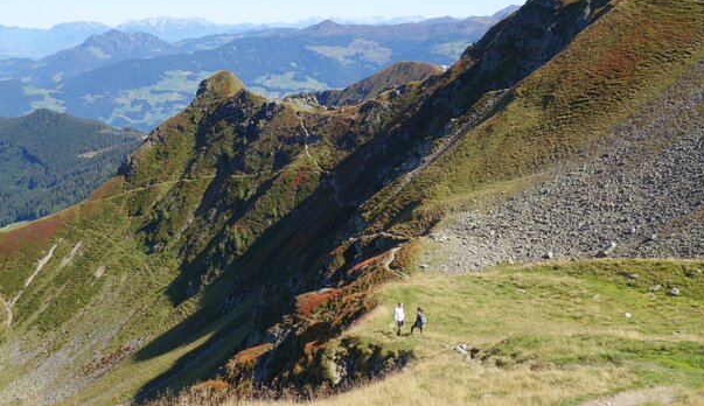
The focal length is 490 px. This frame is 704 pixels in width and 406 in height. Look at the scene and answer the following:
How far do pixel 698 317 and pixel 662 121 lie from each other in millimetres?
34172

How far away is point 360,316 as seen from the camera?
111 ft

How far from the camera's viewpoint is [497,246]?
44.7 metres

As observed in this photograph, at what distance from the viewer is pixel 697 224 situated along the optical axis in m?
38.6

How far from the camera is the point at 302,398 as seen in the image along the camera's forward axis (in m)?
26.2

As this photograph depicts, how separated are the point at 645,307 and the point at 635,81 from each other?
140 feet

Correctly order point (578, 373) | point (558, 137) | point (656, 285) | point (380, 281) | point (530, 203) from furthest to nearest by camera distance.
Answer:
point (558, 137), point (530, 203), point (380, 281), point (656, 285), point (578, 373)

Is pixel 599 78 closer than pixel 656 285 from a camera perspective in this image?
No

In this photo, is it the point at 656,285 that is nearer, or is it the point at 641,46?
the point at 656,285

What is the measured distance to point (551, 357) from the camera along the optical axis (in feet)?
75.1

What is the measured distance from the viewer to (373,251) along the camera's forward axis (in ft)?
188

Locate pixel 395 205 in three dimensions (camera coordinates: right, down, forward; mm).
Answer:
(5843, 366, 66691)

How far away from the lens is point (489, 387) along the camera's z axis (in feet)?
65.8

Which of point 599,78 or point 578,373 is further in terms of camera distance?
point 599,78

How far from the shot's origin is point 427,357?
84.5 ft

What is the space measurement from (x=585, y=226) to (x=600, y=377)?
26.5 m

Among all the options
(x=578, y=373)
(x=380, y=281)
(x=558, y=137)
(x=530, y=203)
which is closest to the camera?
(x=578, y=373)

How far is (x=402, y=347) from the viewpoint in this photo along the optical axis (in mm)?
27327

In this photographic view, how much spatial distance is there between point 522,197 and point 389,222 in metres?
17.8

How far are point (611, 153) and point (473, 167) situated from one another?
1598 cm

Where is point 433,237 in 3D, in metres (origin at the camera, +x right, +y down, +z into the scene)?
(7.95, 3.32, 48.22)

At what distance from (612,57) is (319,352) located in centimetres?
6042

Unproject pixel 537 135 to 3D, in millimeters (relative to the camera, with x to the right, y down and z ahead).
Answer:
(23349, -8455, 62112)
